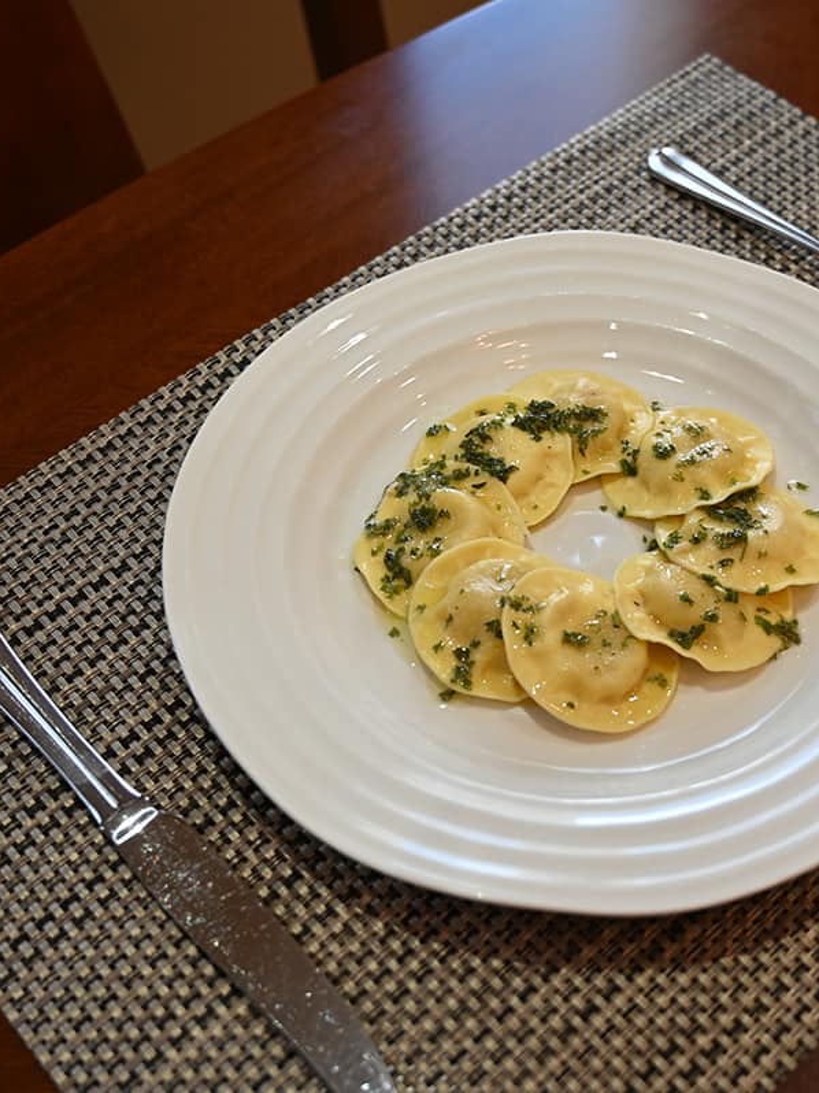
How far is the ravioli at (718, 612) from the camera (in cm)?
47.6
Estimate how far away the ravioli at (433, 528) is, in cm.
49.9
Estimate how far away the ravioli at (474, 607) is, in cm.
47.4
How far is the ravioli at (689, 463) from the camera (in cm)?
51.7
